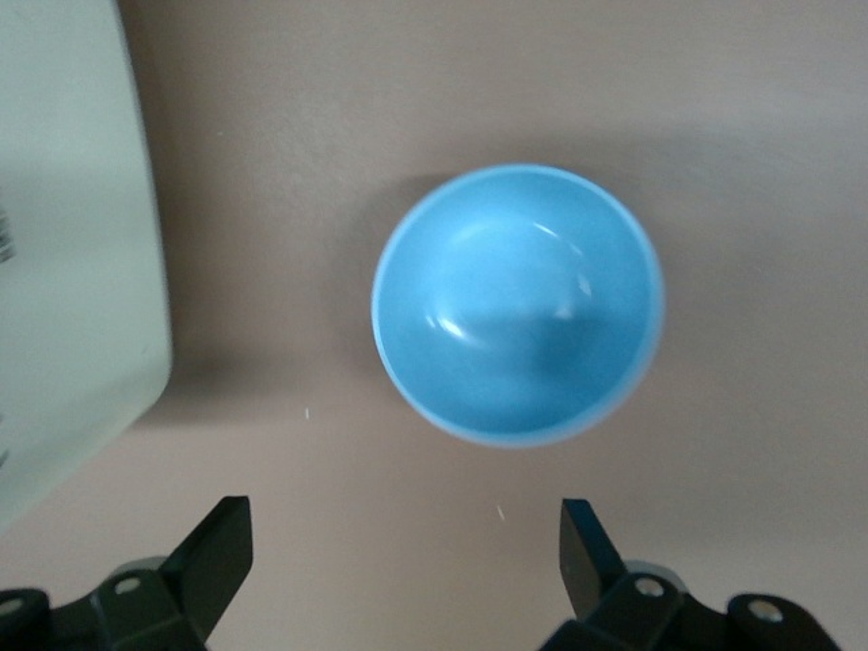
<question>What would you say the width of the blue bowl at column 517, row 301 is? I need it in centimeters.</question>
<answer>about 13.5 centimeters</answer>
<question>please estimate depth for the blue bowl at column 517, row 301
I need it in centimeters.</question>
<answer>about 28.1 centimeters</answer>
